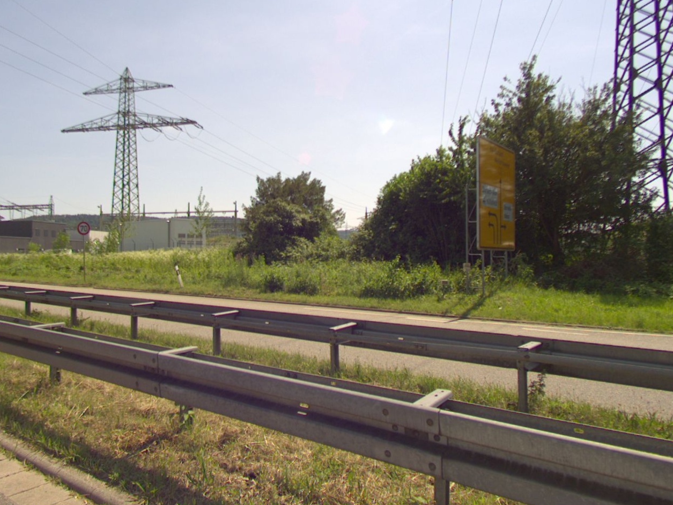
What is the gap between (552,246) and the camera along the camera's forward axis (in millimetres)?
25498

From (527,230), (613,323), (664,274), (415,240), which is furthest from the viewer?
(415,240)

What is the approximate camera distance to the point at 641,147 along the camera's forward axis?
22534 millimetres

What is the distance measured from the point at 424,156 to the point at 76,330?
19.8m

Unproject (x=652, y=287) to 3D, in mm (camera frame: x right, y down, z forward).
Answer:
(10067, 1087, 18729)

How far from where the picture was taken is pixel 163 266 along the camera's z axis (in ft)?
88.2

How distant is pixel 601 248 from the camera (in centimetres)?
2524

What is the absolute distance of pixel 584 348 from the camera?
10225 millimetres

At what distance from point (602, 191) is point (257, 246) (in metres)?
17.4

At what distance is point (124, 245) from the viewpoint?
4592 cm

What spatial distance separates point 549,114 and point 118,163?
53231mm

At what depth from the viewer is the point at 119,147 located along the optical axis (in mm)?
62202

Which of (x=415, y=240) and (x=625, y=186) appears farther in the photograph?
(x=415, y=240)

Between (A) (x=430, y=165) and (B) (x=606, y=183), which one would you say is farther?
(A) (x=430, y=165)

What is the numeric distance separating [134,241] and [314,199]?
18168 mm

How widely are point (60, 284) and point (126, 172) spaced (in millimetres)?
39143

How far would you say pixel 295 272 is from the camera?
2400 cm

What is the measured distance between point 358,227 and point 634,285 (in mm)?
13336

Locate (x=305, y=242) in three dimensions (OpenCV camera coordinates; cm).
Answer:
(-186, -54, 3070)

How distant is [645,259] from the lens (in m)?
21.5

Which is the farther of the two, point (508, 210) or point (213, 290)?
point (213, 290)

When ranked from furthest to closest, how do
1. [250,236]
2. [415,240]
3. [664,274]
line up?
[250,236] > [415,240] > [664,274]

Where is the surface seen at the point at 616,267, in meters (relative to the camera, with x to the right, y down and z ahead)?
(10.45, 0.52, 21.78)
